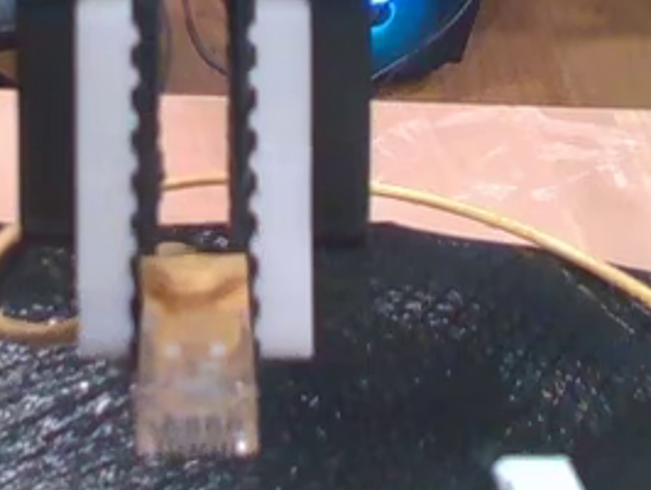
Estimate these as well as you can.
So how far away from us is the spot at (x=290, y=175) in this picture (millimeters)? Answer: Its depth is about 171 millimeters.
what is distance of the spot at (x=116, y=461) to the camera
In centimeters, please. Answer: Estimated at 51.8 centimeters.
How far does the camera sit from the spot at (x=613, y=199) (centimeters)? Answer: Close to 79.6 centimeters.
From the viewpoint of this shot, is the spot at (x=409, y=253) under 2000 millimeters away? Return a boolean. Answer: true
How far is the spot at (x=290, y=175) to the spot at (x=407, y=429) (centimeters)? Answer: It's about 39.1 centimeters.
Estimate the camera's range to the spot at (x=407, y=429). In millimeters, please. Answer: Depth: 554 millimeters.
